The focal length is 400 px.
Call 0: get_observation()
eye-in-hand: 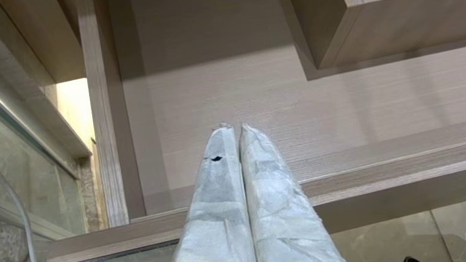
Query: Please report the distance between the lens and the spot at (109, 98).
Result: 35.5 cm
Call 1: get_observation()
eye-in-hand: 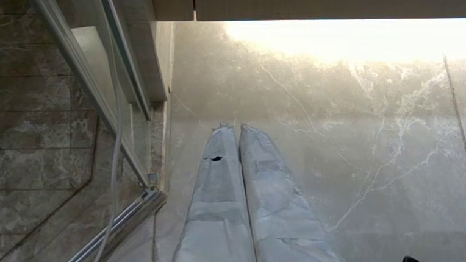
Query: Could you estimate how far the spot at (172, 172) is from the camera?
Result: 69.0 cm
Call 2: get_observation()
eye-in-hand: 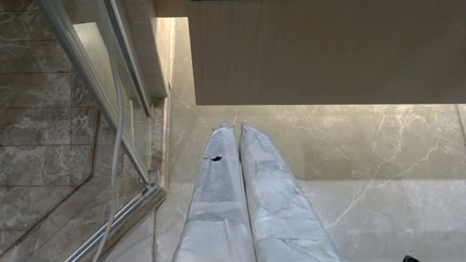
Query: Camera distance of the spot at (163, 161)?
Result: 66.5 cm
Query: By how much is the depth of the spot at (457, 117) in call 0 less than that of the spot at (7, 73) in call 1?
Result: 23.7 cm
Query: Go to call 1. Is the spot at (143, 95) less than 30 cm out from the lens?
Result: nope
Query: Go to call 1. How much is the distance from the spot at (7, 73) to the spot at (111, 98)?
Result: 42.8 cm
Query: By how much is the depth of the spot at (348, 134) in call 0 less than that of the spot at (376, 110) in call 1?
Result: 29.9 cm
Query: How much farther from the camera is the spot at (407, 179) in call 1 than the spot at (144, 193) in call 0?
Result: 29.1 cm
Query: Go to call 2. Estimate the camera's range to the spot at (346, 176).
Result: 71.3 cm
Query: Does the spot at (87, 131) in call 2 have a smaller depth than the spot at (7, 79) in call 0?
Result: nope
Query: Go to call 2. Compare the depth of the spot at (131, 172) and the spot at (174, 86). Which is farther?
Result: the spot at (174, 86)
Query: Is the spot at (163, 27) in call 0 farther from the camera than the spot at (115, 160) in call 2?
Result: nope
